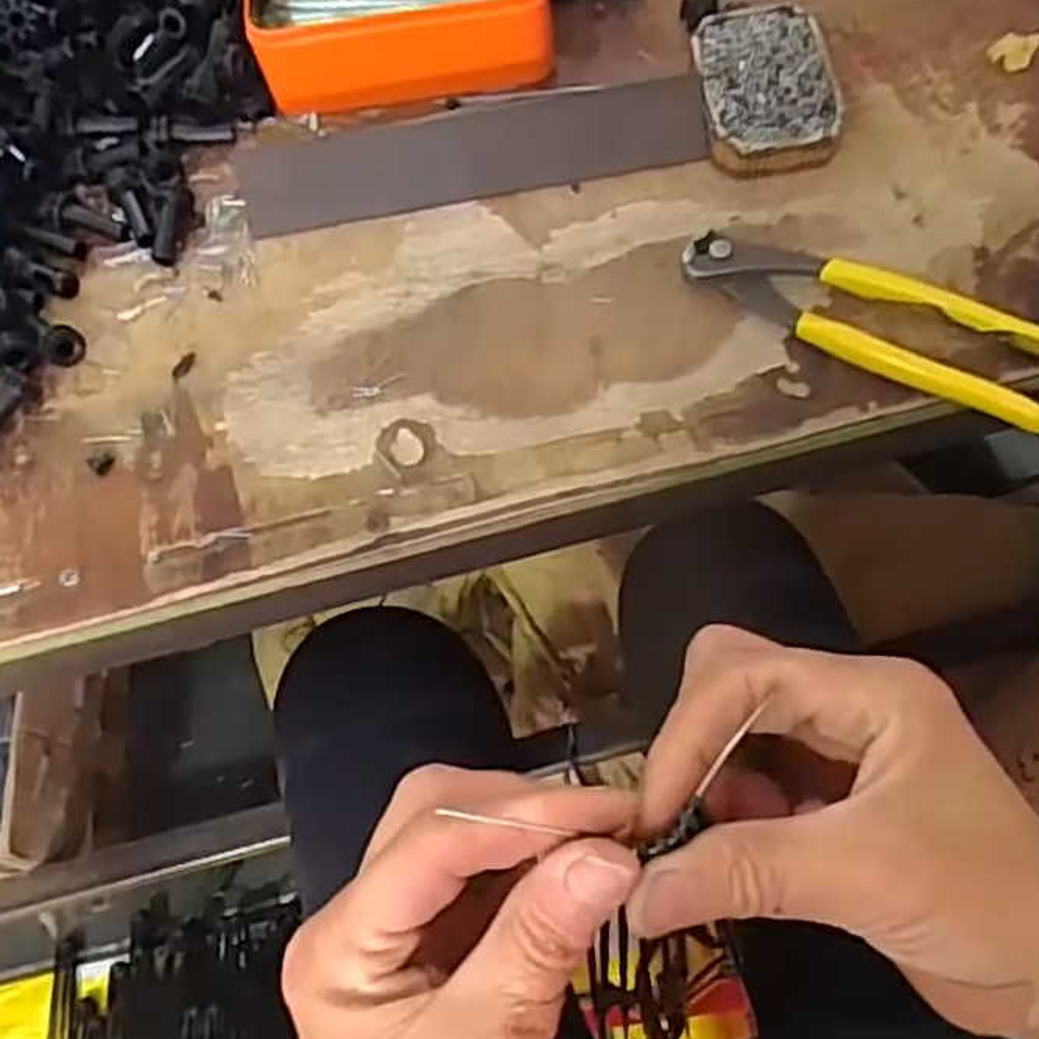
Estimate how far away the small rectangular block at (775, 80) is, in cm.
47.0
